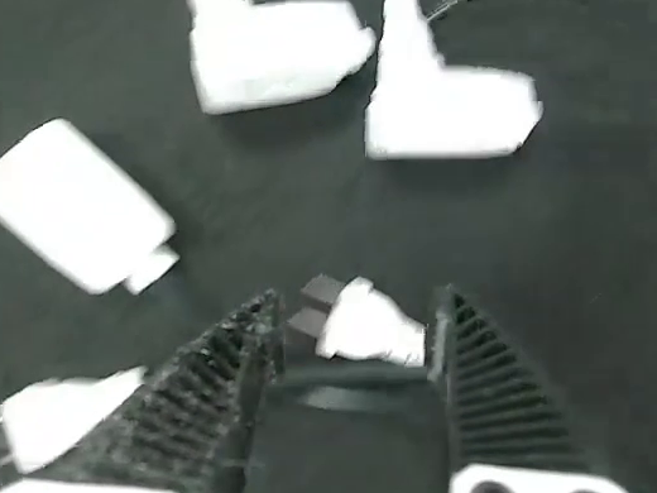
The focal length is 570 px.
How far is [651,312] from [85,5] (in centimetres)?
23.9

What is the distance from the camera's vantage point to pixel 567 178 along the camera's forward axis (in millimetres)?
222

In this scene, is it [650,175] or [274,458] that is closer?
[274,458]

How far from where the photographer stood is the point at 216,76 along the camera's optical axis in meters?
0.189

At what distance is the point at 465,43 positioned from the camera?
0.714 ft

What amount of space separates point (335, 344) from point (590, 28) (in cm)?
16.0

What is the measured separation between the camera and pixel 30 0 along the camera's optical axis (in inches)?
7.70

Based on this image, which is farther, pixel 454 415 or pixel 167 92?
pixel 167 92

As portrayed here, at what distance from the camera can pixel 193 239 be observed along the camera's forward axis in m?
0.201

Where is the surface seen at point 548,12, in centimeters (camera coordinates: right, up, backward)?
(8.7, 9.2, -22.3)

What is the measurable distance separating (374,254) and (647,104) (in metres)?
0.128

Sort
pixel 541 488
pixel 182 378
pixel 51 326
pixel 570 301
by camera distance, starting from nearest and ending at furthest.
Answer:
1. pixel 541 488
2. pixel 182 378
3. pixel 51 326
4. pixel 570 301

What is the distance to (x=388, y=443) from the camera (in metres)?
0.208

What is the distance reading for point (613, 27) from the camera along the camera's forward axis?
8.94 inches

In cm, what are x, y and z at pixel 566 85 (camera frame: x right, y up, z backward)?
(9.3, 6.3, -22.3)

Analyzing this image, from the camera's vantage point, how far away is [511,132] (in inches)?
8.07
